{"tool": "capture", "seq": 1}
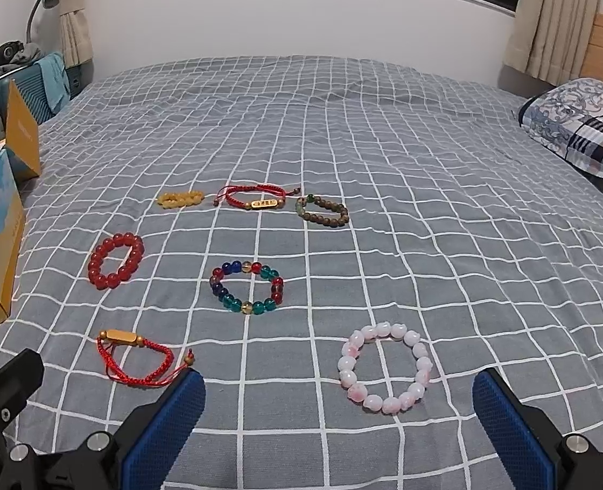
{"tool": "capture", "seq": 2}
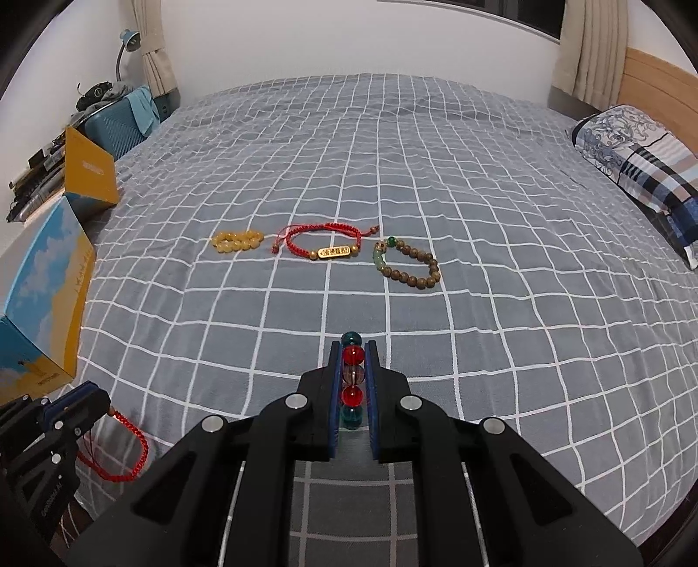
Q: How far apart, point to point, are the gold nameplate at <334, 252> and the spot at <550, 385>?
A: 0.219 m
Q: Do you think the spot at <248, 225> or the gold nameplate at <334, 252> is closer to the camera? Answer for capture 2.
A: The gold nameplate at <334, 252>
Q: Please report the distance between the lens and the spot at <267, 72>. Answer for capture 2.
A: 0.819 m
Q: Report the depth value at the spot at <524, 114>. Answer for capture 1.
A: 0.838 m
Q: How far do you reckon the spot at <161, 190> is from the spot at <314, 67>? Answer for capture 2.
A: 0.838 m
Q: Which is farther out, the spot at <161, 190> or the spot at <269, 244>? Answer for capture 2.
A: The spot at <161, 190>
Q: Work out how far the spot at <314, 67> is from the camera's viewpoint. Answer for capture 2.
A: 0.811 m
